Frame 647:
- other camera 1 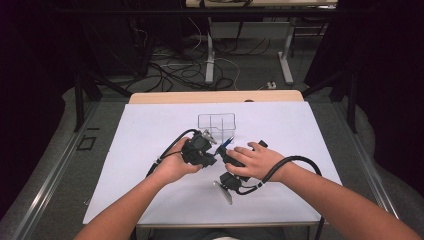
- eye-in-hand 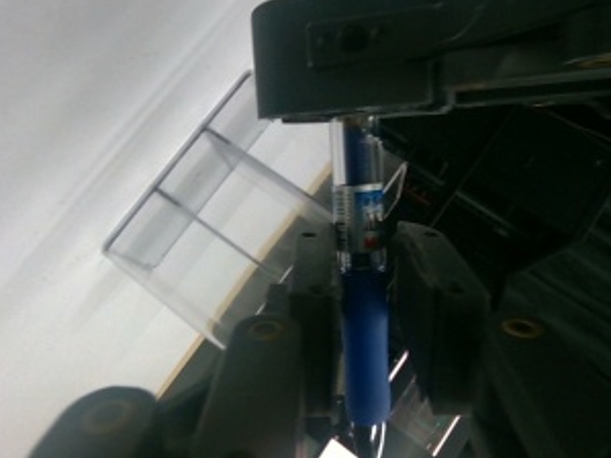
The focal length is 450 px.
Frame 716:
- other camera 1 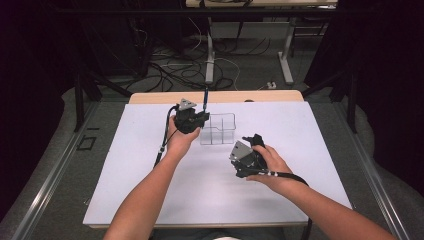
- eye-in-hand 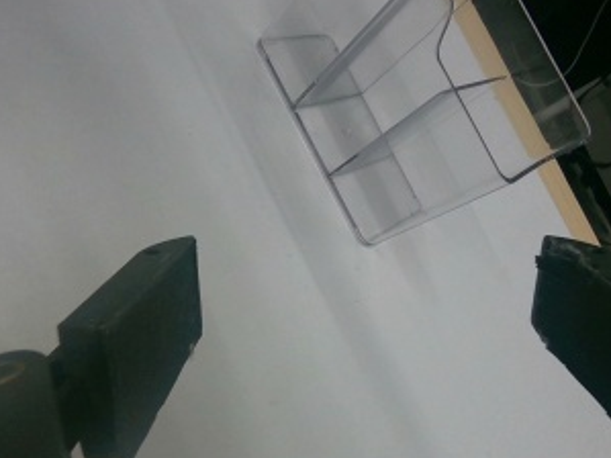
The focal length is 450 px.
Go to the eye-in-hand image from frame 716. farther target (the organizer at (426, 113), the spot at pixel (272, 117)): The spot at pixel (272, 117)
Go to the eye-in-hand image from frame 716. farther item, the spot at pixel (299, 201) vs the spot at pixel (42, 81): The spot at pixel (299, 201)
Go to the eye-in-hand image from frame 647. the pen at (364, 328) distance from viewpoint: 9 centimeters
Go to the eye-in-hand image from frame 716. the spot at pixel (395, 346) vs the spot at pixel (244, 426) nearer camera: The spot at pixel (244, 426)
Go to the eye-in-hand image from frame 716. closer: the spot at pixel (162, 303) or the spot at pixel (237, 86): The spot at pixel (162, 303)
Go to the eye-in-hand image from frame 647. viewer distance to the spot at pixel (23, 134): 16 centimeters
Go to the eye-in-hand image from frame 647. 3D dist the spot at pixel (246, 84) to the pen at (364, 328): 19 centimeters
